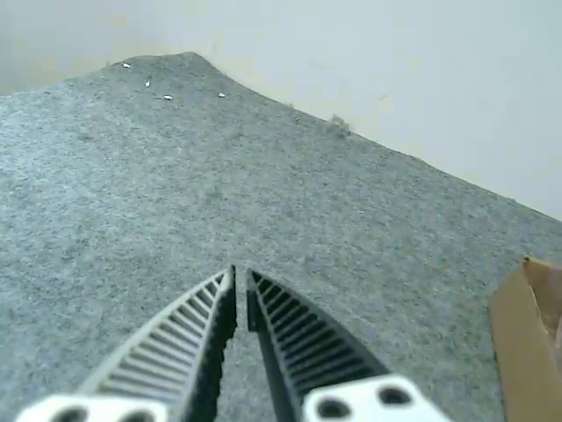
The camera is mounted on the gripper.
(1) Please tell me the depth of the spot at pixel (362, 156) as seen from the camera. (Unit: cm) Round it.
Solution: 35
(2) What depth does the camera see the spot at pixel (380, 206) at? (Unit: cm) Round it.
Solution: 31
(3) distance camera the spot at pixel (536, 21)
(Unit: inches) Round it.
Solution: 14
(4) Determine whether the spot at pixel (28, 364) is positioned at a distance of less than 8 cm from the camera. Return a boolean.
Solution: false
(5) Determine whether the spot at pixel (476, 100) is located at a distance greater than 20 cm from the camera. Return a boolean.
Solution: true
